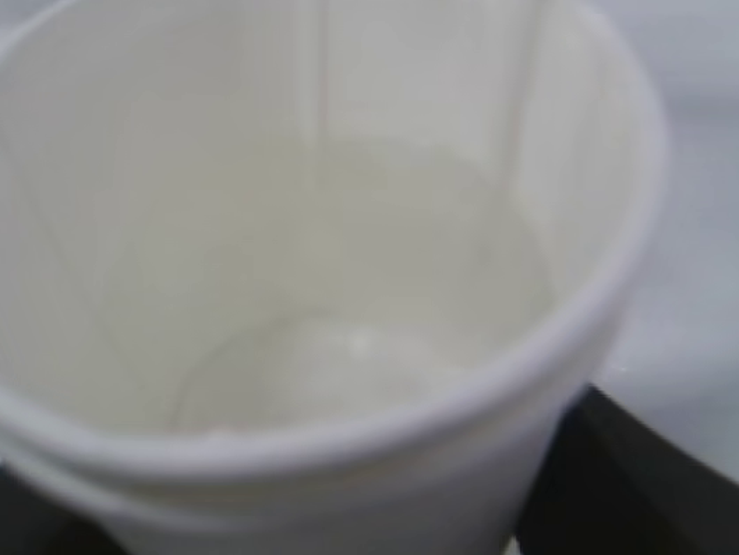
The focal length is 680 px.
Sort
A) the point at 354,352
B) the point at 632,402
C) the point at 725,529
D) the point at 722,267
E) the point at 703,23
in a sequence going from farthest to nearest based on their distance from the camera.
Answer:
the point at 703,23, the point at 722,267, the point at 632,402, the point at 354,352, the point at 725,529

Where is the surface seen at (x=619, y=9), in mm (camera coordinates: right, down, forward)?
(129, -139, 353)

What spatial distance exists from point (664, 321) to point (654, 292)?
12 mm

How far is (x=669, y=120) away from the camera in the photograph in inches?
10.89

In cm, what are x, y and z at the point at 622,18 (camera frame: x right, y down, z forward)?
(12.8, -13.1, 34.5)

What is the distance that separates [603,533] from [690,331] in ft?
0.459

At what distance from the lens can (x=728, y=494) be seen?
74mm

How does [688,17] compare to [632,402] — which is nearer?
[632,402]

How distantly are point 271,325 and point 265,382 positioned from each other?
0.014 m

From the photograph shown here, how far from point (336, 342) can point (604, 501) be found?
86mm

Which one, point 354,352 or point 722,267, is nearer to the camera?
point 354,352

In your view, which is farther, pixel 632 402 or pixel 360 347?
pixel 632 402

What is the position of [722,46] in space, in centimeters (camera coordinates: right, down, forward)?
(16.3, -10.6, 31.7)

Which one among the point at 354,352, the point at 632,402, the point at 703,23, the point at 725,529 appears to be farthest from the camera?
the point at 703,23

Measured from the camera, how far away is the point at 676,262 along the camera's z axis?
0.219m

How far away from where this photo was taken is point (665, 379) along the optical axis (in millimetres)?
188

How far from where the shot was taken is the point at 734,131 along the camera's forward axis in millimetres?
268

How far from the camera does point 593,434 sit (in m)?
0.086

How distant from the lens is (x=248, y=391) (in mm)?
146

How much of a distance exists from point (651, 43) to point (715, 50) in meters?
0.027

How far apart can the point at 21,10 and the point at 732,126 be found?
0.388 m

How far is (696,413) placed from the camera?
0.592ft

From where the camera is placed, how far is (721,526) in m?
0.067
